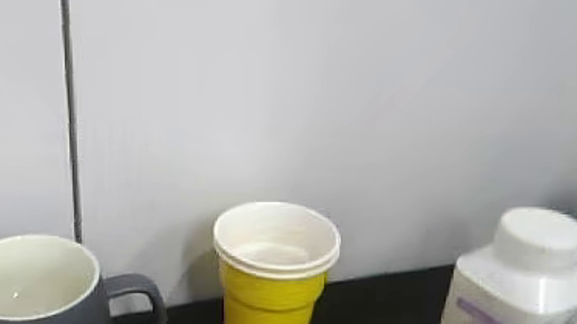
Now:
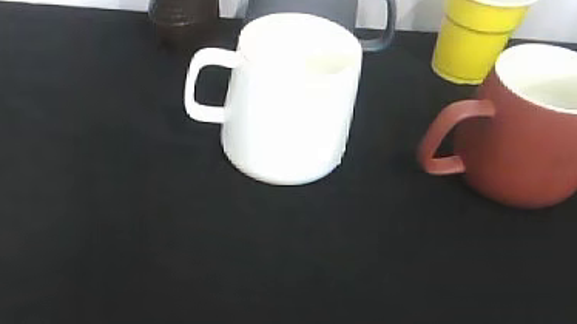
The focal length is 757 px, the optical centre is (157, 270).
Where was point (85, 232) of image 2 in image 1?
out of view
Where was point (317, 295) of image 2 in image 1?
out of view
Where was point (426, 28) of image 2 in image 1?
[207, 295]
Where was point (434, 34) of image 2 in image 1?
[219, 307]
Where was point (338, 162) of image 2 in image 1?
out of view
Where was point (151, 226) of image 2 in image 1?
out of view
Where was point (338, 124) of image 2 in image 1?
out of view
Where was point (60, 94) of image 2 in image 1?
out of view
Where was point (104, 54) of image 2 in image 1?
out of view
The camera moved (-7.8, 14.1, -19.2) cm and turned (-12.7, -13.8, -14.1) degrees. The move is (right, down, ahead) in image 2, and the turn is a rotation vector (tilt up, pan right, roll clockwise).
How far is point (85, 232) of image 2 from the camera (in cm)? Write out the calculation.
Match in image 1: out of view, so can't triangulate
Depth ≈ 46.7 cm
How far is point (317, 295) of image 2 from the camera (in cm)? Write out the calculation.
Match in image 1: out of view, so can't triangulate
Depth ≈ 43.7 cm
